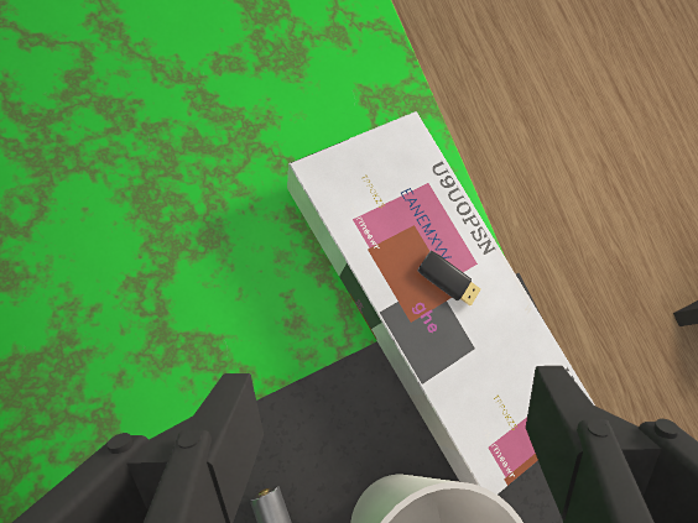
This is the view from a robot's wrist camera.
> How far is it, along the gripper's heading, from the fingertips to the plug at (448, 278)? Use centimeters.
16.3
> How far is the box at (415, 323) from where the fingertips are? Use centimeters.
15.9
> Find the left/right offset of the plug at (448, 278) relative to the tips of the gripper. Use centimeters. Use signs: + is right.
+3.9
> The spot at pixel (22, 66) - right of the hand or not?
no
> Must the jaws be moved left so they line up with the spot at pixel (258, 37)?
yes
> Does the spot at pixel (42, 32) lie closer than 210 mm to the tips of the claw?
no
